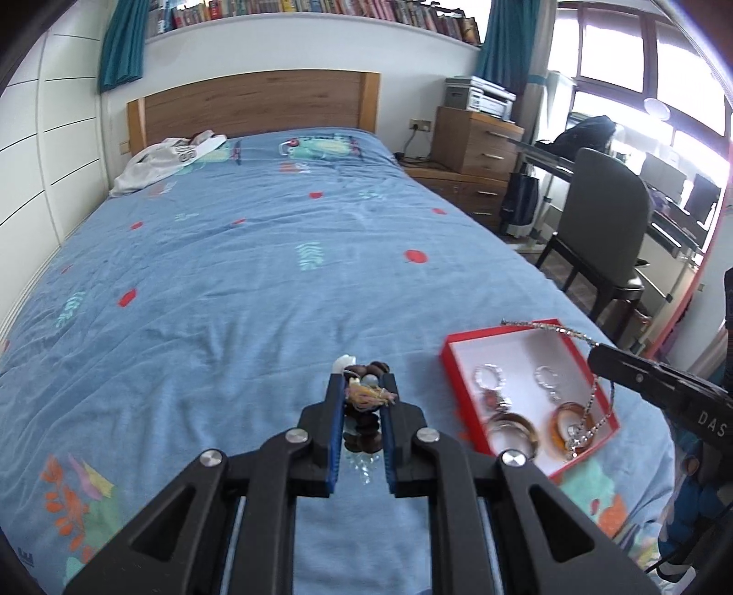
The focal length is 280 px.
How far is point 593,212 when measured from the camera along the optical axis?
751 mm

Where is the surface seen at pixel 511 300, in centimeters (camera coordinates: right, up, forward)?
(26.1, 1.4, 44.6)

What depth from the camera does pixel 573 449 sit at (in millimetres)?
239

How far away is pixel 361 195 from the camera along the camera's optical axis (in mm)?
774

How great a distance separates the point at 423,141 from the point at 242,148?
1.250 m

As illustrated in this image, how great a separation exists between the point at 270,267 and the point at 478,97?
5.672ft

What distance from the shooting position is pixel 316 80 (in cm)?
121.2

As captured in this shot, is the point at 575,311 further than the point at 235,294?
Yes

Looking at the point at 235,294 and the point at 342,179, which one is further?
the point at 342,179

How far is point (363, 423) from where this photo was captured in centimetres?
10.7

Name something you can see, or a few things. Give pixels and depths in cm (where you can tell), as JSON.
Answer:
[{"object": "silver chain", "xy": [586, 439]}, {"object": "red box", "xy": [463, 398], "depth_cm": 28.4}, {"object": "brown bead bracelet", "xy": [362, 403]}, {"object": "chair", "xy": [600, 229]}, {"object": "blue patterned bedspread", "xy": [252, 298], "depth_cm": 39.2}, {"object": "wooden headboard", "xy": [257, 103], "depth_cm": 120.0}]

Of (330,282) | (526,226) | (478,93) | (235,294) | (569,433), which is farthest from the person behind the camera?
(526,226)

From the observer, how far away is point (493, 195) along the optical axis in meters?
1.669

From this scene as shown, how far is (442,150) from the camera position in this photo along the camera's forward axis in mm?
1635

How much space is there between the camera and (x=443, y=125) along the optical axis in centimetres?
154.5

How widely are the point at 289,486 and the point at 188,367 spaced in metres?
0.303

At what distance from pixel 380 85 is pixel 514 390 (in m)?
1.765

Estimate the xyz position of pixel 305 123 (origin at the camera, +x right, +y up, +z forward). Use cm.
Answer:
(-33.4, 107.7, 136.5)
